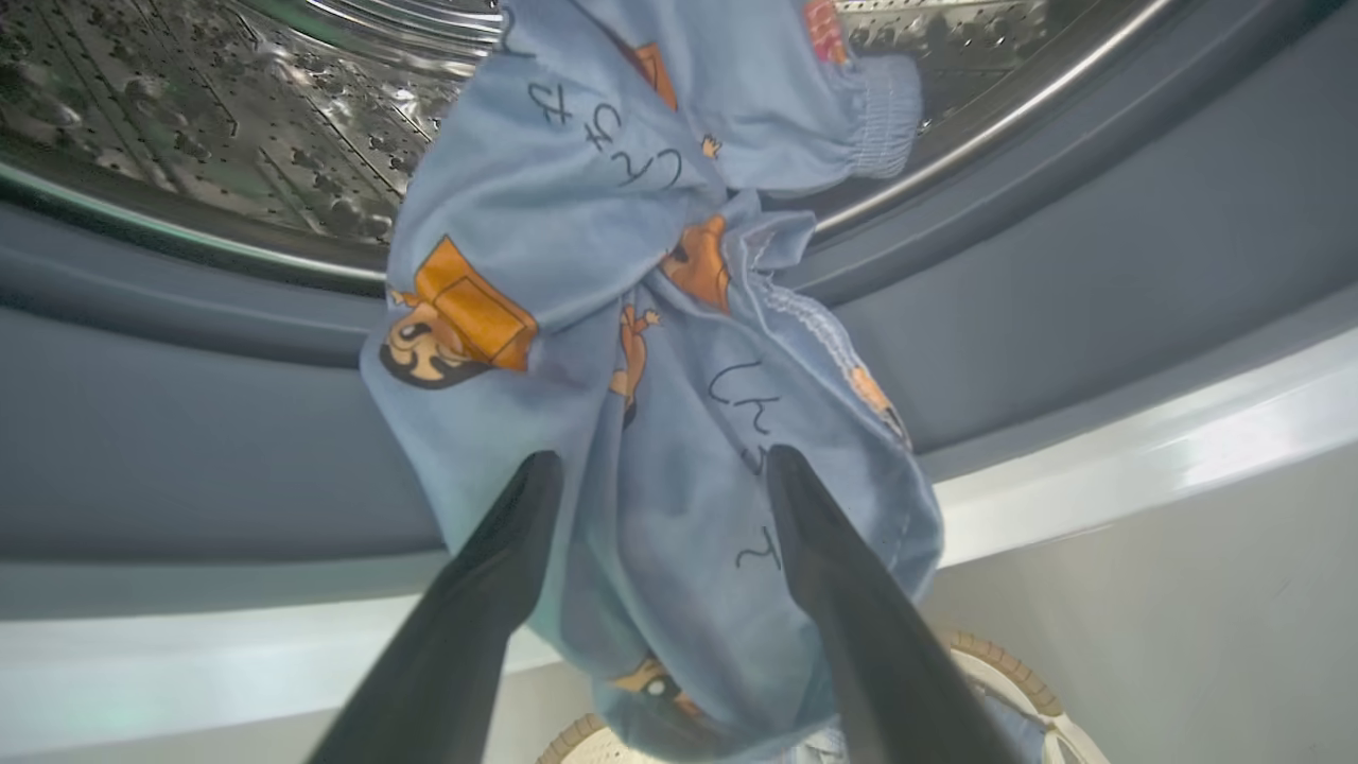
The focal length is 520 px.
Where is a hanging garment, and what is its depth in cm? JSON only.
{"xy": [659, 349], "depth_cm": 11.9}
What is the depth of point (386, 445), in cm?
11.6
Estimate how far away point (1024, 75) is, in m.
0.148
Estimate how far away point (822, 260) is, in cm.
16.3
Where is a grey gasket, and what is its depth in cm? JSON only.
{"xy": [1061, 266], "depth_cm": 12.5}
